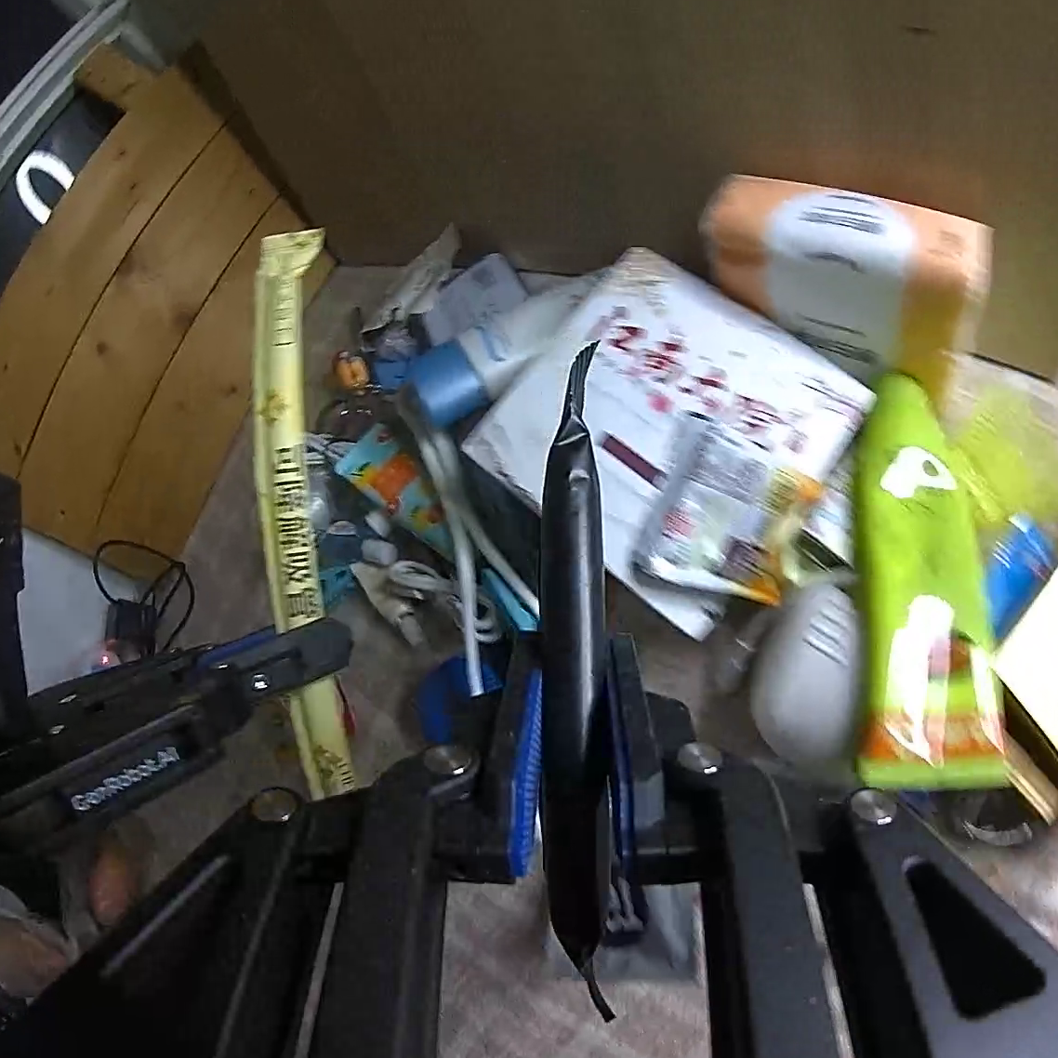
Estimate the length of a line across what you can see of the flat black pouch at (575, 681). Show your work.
True size ≈ 1.2 cm
Opposite edges: (542, 682), (607, 681)
Apparent size = sqrt((607 - 542)^2 + (682 - 681)^2) = 65 px
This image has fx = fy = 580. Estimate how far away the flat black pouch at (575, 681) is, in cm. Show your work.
Distance from the camera = focal length * true size / apparent size = 580 * 1.2 / 65 = 10.7 cm
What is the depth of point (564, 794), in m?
0.098
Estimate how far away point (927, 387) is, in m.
0.192
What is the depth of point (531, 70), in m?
0.214
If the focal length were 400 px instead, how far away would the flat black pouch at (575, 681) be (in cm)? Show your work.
Distance from the camera = focal length * true size / apparent size = 400 * 1.2 / 65 = 7.4 cm
